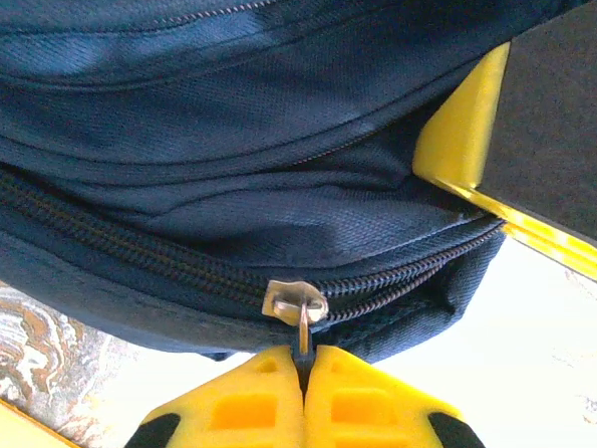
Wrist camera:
Seen from the camera, which is farther off, point 567,187 or point 317,306?
Answer:
point 317,306
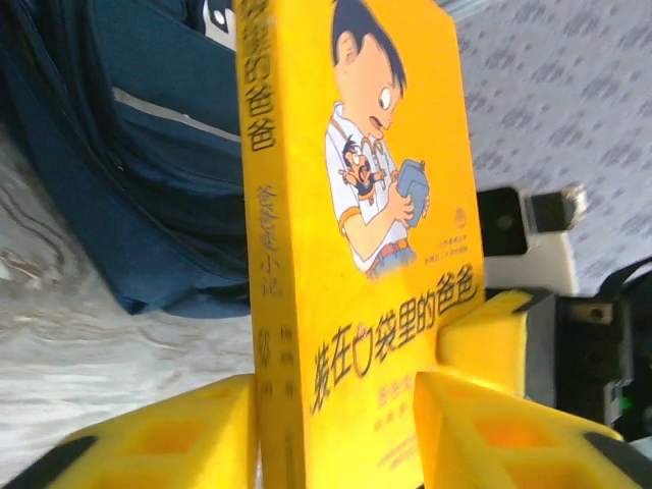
Seen from the camera, which is farther off, point 183,23 or point 535,365?
Answer:
point 183,23
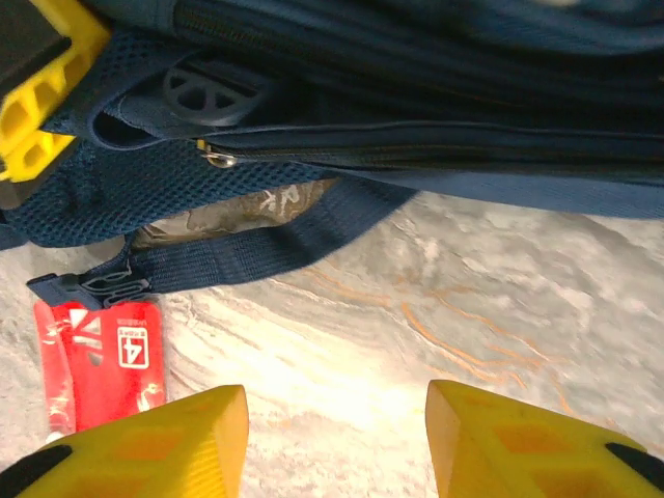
Seen from the camera, which is farther off, point 425,449 or point 177,118?
Answer:
point 425,449
